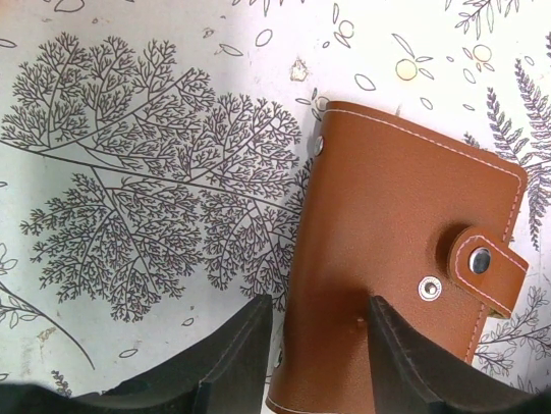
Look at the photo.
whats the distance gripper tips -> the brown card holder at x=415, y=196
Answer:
4.9 cm
